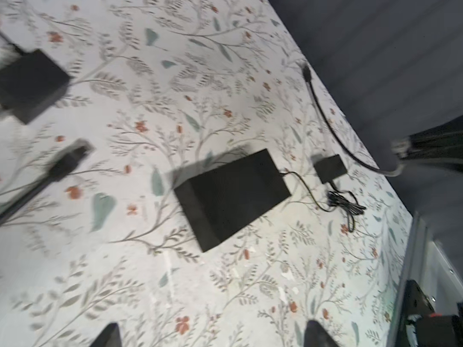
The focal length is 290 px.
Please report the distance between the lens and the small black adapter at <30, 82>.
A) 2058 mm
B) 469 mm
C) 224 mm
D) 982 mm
C
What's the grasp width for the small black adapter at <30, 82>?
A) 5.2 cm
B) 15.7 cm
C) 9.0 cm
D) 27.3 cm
A
